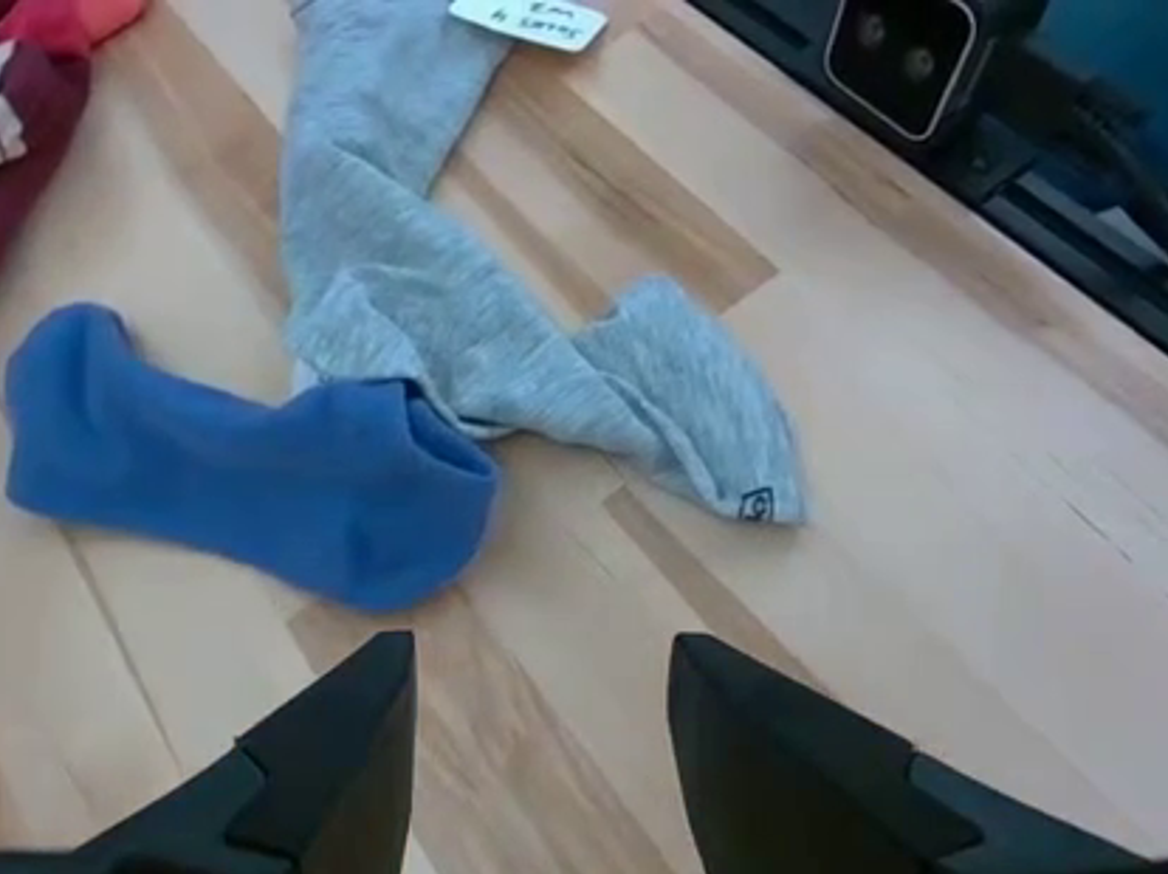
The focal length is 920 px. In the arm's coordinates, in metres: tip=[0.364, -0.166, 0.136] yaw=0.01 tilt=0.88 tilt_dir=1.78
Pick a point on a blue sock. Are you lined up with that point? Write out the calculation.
Blue sock: at (255, 483)
Going straight down, the gripper lands at: (634, 847)
Error right in the picture ≈ -0.089 m
Error up in the picture ≈ 0.092 m
Picture right, in the arm's axes = (cos(yaw), sin(yaw)) = (cos(0.01), sin(0.01)) = (1.000, 0.010)
Picture up, in the arm's axes = (-sin(yaw), cos(yaw)) = (-0.010, 1.000)
Move = error right * picture right + error up * picture up = -0.089 * (1.000, 0.010) + 0.092 * (-0.010, 1.000) = (-0.090, 0.091) m
New position = tip + move = (0.364, -0.166) + (-0.090, 0.091) = (0.274, -0.075) m
Distance to move = sqrt((-0.090)^2 + 0.091^2) = 0.128 m
Lined up (within 0.02 m)? 0.128 >= 0.02, so no
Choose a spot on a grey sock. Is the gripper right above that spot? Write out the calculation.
Grey sock: at (486, 311)
Going straight down, the gripper lands at: (634, 847)
Error right in the picture ≈ -0.026 m
Error up in the picture ≈ 0.142 m
Picture right, in the arm's axes = (cos(yaw), sin(yaw)) = (cos(0.01), sin(0.01)) = (1.000, 0.010)
Picture up, in the arm's axes = (-sin(yaw), cos(yaw)) = (-0.010, 1.000)
Move = error right * picture right + error up * picture up = -0.026 * (1.000, 0.010) + 0.142 * (-0.010, 1.000) = (-0.027, 0.142) m
New position = tip + move = (0.364, -0.166) + (-0.027, 0.142) = (0.337, -0.024) m
Distance to move = sqrt((-0.027)^2 + 0.142^2) = 0.145 m
Lined up (within 0.02 m)? 0.145 >= 0.02, so no
